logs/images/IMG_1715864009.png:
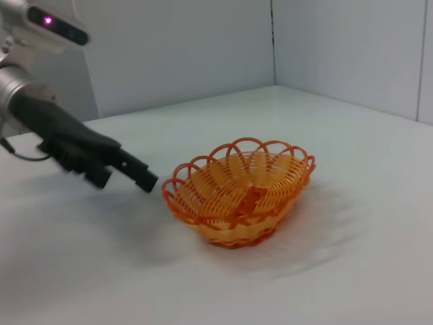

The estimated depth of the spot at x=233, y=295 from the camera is 11.6 inches.
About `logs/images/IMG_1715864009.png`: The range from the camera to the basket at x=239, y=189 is 16.1 inches.
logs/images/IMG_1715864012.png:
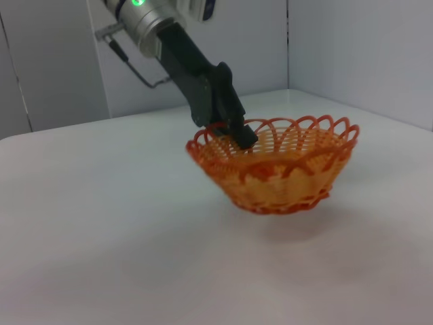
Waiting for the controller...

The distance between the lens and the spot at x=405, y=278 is 11.9 inches.
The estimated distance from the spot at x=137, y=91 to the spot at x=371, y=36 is 17.6 inches.
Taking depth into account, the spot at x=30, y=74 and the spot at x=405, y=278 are 39.0 inches apart.
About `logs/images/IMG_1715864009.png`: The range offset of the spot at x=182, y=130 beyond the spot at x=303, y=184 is 12.3 inches.
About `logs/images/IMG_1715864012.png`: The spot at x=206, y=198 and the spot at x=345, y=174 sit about 6.5 inches from each other.
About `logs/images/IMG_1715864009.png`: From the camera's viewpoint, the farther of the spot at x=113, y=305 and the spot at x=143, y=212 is the spot at x=143, y=212.
